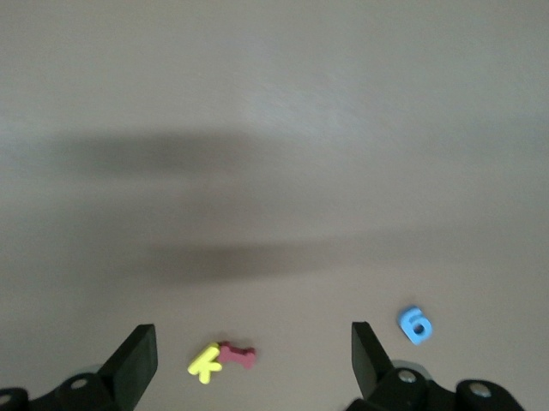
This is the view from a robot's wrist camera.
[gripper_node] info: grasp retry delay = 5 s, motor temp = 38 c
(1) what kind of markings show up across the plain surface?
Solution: there are soft, blurry darker bands running across it, like shadows or dull reflections.
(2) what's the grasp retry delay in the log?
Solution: 5 s
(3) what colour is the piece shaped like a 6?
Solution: light blue
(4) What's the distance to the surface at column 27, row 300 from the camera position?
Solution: 10.5 inches
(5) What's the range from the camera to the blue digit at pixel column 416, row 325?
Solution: 11.8 inches
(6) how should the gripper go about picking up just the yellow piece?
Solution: close gently on the yellow piece's free side, since it's right up against the red one and could drag it along.
